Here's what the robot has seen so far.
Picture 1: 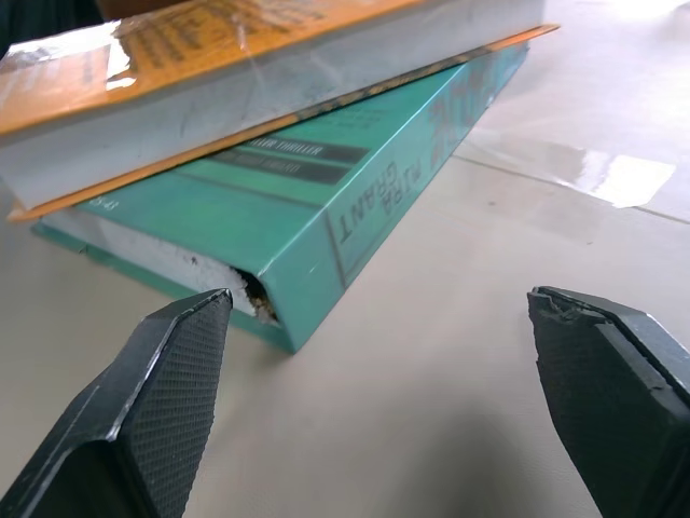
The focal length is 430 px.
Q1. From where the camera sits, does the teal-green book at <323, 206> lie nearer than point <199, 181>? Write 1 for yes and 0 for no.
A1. 1

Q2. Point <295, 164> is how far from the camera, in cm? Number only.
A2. 14.0

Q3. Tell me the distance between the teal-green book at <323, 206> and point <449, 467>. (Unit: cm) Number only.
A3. 7.0

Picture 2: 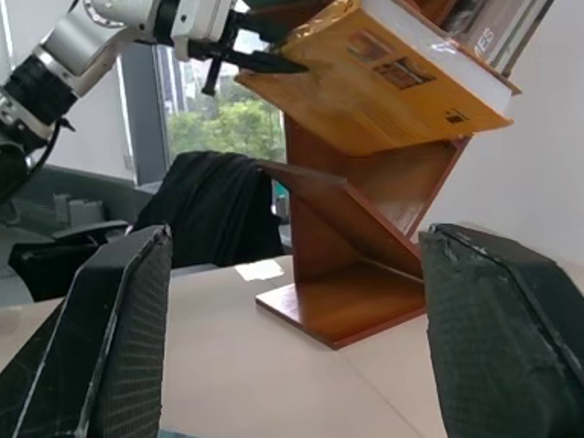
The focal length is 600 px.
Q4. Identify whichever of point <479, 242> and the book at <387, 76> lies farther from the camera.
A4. book at <387, 76>

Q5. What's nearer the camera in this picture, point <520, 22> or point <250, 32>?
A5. point <250, 32>

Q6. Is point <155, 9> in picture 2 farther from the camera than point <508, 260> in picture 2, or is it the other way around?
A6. point <155, 9> in picture 2

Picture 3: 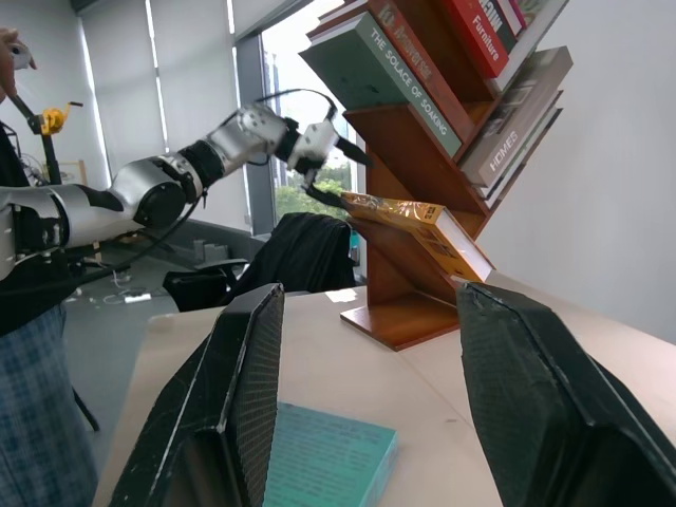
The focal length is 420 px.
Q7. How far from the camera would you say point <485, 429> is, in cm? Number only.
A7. 8.2

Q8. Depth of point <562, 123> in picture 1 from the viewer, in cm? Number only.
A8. 19.1

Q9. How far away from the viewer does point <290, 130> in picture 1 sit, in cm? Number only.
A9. 16.1

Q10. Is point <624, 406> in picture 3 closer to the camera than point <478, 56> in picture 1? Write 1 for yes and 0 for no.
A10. 1

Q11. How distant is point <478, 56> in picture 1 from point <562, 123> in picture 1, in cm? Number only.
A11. 4.9

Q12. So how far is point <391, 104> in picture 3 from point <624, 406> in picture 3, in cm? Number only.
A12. 55.9

